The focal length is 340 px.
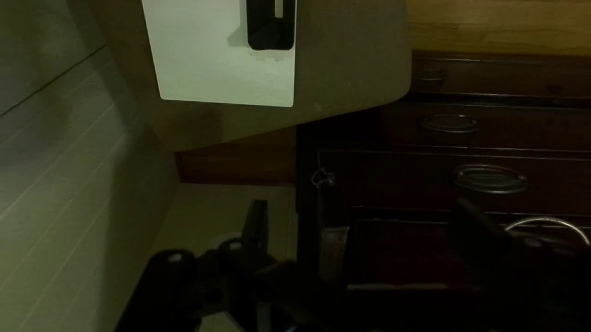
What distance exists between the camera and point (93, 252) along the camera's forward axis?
28.11 inches

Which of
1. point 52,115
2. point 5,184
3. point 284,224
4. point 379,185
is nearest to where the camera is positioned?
point 379,185

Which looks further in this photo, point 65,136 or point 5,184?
point 65,136

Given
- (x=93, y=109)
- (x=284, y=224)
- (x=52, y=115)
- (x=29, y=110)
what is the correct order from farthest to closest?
1. (x=284, y=224)
2. (x=93, y=109)
3. (x=52, y=115)
4. (x=29, y=110)

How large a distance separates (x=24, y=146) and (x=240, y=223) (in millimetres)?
649

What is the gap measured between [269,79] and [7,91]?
0.375m

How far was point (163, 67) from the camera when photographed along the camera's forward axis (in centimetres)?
48.0

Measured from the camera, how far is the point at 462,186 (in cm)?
43.9

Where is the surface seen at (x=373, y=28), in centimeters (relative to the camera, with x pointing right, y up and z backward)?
(10.1, 18.5, -45.1)

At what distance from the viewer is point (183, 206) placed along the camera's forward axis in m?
1.135

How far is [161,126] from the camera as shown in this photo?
0.547 metres

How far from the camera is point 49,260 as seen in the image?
1.918ft

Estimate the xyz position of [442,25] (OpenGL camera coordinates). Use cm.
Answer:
(38.4, 38.0, -90.1)

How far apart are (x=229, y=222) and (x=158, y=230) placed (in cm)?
21.5

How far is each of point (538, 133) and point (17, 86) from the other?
817mm

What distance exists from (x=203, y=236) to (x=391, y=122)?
0.711 metres

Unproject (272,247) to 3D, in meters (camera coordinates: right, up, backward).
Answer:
(-0.076, -0.239, -1.016)

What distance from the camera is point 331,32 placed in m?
0.452

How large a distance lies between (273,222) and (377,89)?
68.5cm

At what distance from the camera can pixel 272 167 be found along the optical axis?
117.4 centimetres

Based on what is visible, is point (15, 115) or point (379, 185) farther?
point (15, 115)

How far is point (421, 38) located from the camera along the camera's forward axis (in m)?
0.923

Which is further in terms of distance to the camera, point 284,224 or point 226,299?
point 284,224
